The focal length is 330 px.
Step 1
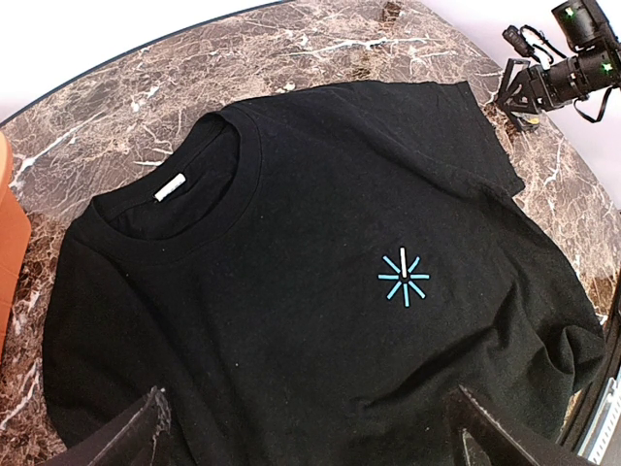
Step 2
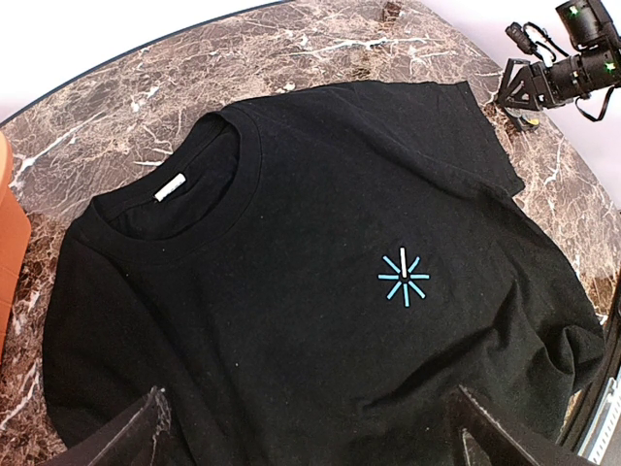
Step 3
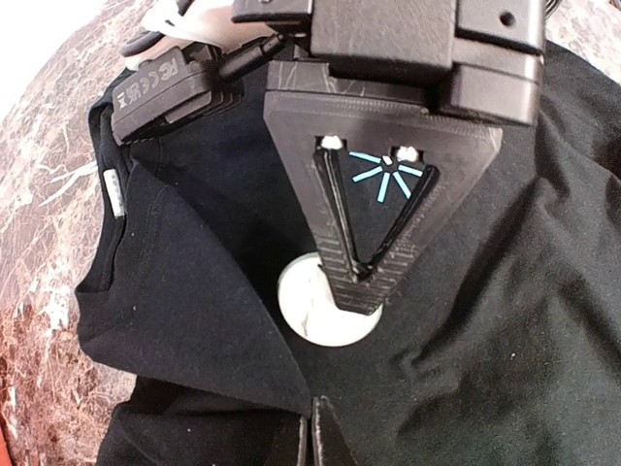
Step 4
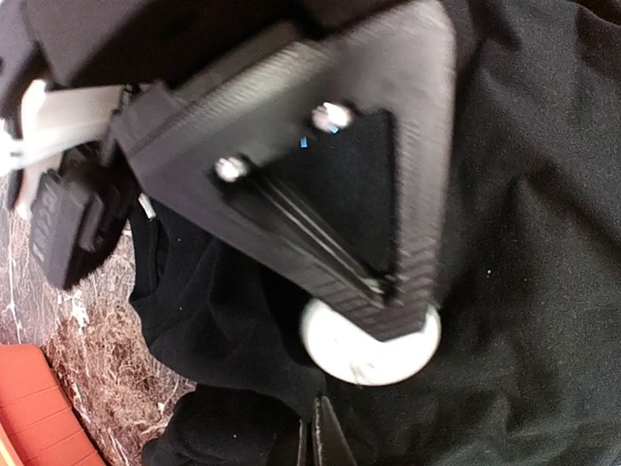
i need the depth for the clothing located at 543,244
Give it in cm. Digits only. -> 11.7
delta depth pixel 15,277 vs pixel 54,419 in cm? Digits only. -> 6.5
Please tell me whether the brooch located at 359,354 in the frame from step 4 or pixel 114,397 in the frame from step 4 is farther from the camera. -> pixel 114,397 in the frame from step 4
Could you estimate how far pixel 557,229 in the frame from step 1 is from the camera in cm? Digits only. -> 37.7
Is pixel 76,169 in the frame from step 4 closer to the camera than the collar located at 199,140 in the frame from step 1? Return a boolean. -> true
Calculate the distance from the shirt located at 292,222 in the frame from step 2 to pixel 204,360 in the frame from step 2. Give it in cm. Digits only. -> 13.7
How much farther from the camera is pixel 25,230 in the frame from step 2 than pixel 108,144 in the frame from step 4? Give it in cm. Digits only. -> 13.6
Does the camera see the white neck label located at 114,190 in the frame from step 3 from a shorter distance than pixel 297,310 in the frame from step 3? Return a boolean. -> false
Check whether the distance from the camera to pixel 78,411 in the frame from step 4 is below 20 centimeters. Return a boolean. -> false
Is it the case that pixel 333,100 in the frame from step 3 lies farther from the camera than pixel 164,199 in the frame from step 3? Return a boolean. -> false
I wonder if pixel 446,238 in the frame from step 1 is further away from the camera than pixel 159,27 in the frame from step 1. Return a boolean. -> false
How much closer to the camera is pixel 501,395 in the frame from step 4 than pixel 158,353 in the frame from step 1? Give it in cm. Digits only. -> 8.8
